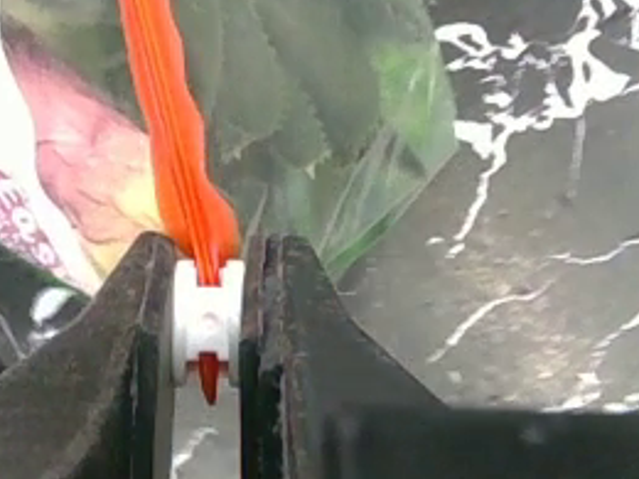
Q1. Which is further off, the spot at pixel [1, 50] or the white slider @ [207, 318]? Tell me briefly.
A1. The spot at pixel [1, 50].

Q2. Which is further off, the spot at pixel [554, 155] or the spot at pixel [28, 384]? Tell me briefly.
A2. The spot at pixel [554, 155].

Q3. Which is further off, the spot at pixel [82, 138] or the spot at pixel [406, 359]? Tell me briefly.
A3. The spot at pixel [406, 359].

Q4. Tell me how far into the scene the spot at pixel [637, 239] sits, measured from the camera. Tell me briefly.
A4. It's roughly 39.8 cm from the lens.

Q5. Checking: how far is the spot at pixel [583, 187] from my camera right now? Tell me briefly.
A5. Its depth is about 40.2 cm.

